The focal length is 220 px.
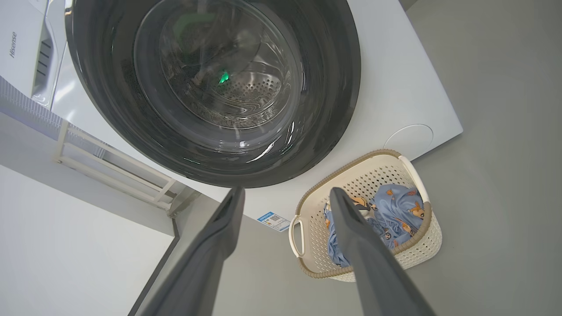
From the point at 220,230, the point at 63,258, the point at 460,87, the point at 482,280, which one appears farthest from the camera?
the point at 63,258

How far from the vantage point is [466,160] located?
17.74 inches

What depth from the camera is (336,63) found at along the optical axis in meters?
0.33

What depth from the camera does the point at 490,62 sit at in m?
0.52

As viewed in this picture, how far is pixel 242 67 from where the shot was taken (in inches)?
16.47

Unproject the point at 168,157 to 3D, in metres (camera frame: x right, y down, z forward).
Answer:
(-0.248, -0.002, 0.478)

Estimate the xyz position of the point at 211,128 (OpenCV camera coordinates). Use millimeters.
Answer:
(-159, -69, 499)

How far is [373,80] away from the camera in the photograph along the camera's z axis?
388 mm

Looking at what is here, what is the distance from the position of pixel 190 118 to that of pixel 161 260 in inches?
60.14

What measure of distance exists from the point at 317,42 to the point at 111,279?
198.6 centimetres

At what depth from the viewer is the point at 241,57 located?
40.4 cm

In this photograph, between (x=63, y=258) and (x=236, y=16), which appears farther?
(x=63, y=258)

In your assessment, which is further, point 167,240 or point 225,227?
point 167,240

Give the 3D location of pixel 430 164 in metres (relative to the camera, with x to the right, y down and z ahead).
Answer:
(0.351, 0.014, 0.507)

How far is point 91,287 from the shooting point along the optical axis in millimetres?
1435

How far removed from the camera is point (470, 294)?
1.100 feet

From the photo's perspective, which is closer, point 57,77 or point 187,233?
point 57,77

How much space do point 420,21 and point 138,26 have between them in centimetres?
99.4

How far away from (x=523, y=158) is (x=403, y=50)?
0.30m

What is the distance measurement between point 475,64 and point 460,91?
9.1 centimetres

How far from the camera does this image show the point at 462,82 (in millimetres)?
558

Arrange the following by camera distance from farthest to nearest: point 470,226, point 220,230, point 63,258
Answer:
1. point 63,258
2. point 470,226
3. point 220,230

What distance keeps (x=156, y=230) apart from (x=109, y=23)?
1.54 meters
